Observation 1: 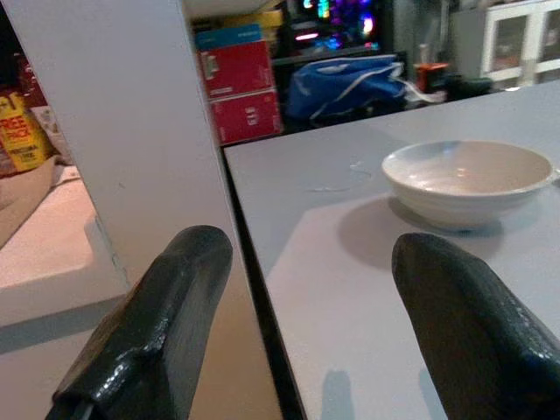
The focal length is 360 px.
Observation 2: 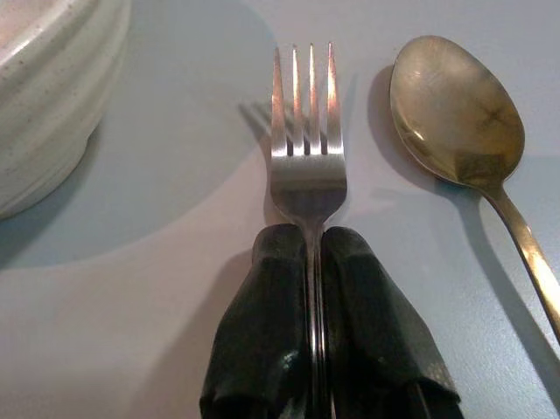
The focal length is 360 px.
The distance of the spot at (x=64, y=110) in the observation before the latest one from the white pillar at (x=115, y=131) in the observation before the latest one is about 3.0 cm.
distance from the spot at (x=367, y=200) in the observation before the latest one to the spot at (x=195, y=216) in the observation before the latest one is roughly 24.5 cm
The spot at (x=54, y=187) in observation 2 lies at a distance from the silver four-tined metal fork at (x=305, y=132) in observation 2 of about 9.1 cm.
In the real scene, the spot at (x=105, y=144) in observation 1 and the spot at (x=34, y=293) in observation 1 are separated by 13.1 cm, point to point.
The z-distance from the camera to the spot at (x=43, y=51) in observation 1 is 20.4 cm.
